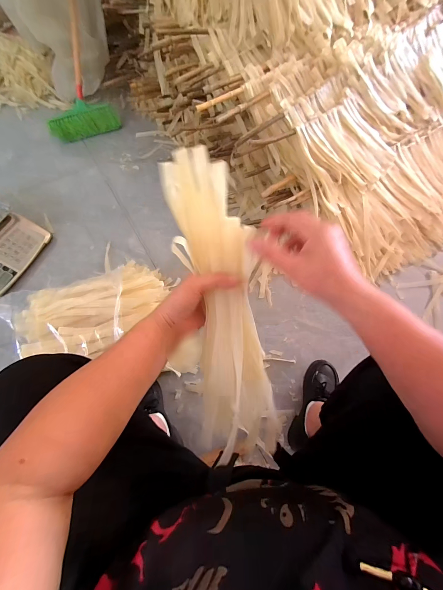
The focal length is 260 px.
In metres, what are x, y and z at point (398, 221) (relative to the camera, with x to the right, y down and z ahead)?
(0.610, -0.254, 0.889)

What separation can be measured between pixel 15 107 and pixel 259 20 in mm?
1156

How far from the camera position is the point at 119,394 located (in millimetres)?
268

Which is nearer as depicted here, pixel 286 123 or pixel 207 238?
pixel 207 238

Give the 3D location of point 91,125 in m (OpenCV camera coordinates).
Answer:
(-0.570, -0.743, 1.131)

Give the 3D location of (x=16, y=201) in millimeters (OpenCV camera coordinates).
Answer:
(-809, -370, 1020)

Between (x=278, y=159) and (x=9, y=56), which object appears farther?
(x=9, y=56)

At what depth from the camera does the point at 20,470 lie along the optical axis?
0.720ft

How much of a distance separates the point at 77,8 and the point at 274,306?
4.455 feet

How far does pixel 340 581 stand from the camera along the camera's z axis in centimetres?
17.4

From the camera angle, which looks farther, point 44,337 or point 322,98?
point 322,98

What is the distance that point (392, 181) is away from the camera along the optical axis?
912 millimetres

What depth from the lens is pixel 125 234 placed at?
95.8 centimetres

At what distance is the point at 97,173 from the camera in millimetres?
1071

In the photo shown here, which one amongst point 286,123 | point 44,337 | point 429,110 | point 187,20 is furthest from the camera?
point 429,110

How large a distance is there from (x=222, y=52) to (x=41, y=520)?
1187 millimetres

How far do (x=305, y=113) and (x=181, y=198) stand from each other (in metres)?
0.742

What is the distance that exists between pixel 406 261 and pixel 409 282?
80mm

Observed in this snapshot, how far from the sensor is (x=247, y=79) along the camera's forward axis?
2.666 ft

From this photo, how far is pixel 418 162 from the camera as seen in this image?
98.0 centimetres

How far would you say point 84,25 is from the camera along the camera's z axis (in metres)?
1.030

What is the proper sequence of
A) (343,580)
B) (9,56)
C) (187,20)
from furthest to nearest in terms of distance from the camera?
(9,56) → (187,20) → (343,580)

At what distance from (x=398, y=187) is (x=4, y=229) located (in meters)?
1.352
